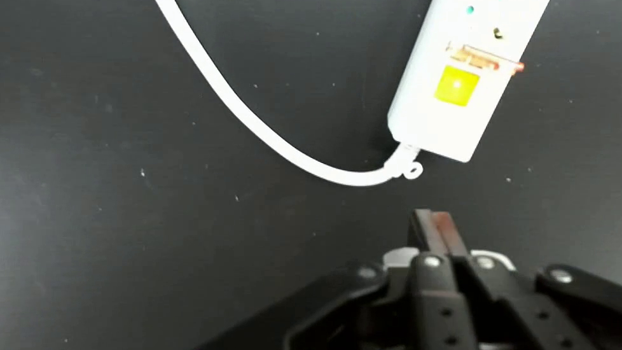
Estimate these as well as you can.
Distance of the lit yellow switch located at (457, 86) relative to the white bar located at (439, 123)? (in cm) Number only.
2.3

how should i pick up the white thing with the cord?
grip its body, don't pull the cord

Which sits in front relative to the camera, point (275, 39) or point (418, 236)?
point (418, 236)

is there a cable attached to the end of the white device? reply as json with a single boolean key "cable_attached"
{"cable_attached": true}

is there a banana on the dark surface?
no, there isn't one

